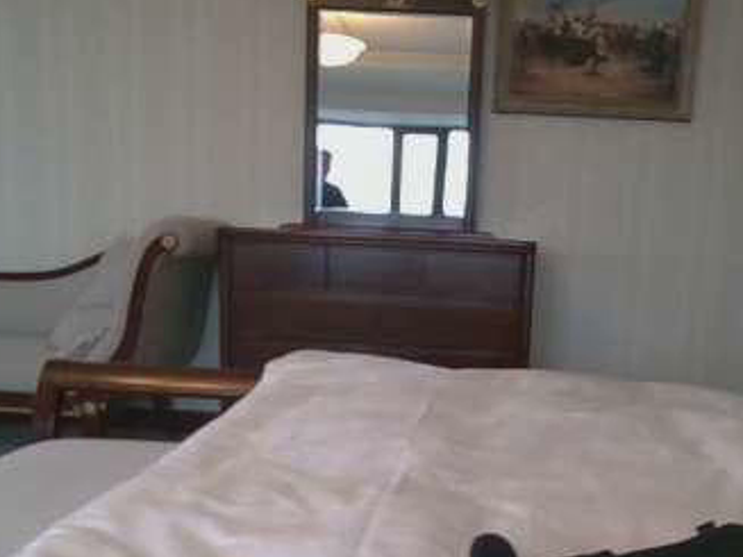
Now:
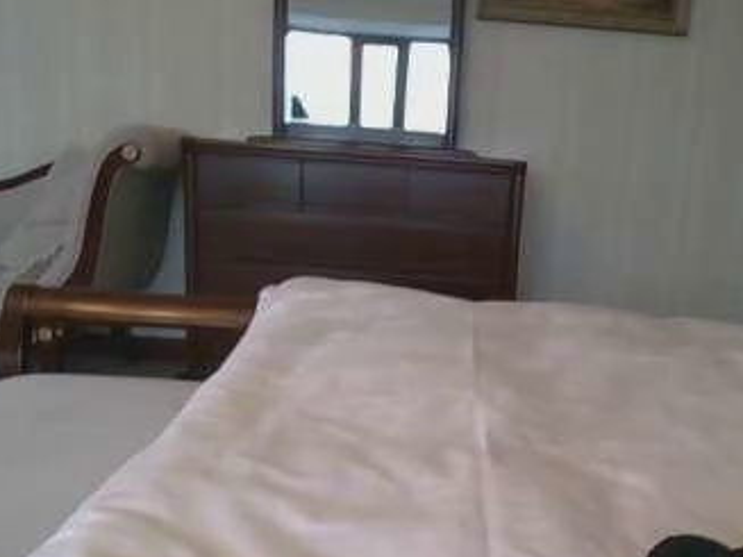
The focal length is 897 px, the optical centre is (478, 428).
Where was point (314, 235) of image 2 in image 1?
[339, 313]
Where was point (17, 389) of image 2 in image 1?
[43, 451]
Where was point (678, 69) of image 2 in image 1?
[684, 152]
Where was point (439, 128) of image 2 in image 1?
[459, 212]
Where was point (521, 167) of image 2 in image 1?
[532, 246]
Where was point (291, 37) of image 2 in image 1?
[323, 132]
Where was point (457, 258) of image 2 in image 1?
[473, 332]
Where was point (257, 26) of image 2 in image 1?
[290, 124]
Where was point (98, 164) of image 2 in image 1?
[141, 253]
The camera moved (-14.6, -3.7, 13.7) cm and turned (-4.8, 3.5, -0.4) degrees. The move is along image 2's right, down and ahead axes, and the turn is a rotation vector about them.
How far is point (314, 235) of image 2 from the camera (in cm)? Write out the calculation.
Same point in image 1: (339, 313)
Lens distortion: small
With the camera's turn undone = (339, 313) rotated by (4.8, -3.5, 0.4) degrees = (281, 233)
Parallax in x = 281 - 314 = -33 px
Pixels from centre = 281 - 478 = -197 px
Depth = (focal length · move right - pixels from centre · move ahead) / parallax = (897 · (-14.6) - (-197) · 13.7) / (-33) = (-13096.2 - (-2698.9)) / (-33) = -10397.3 / (-33) = 315.1 cm
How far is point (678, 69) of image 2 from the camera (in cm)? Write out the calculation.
Same point in image 1: (684, 152)
Lens distortion: small
With the camera's turn undone = (684, 152) rotated by (4.8, -3.5, 0.4) degrees = (634, 73)
Parallax in x = 634 - 678 = -44 px
Pixels from centre = 634 - 478 = 156 px
Depth = (focal length · move right - pixels from centre · move ahead) / parallax = (897 · (-14.6) - 156 · 13.7) / (-44) = (-13096.2 - 2137.2) / (-44) = -15233.4 / (-44) = 346.2 cm
